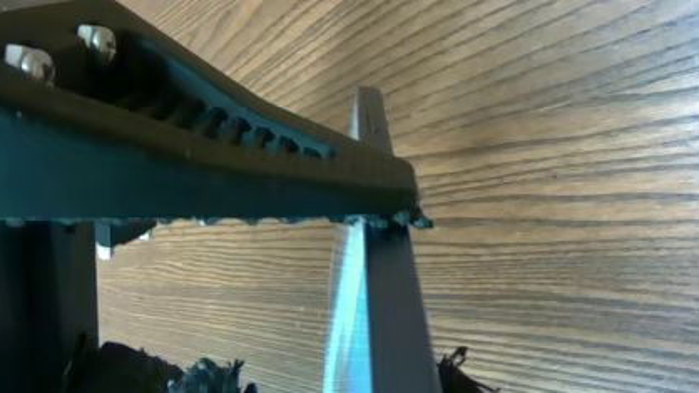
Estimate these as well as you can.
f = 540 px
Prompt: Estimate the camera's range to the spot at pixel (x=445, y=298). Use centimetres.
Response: Around 25.2 cm

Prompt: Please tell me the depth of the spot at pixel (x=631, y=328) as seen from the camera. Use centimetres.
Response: Around 19.5 cm

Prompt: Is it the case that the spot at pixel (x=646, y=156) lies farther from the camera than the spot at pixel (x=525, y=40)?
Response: No

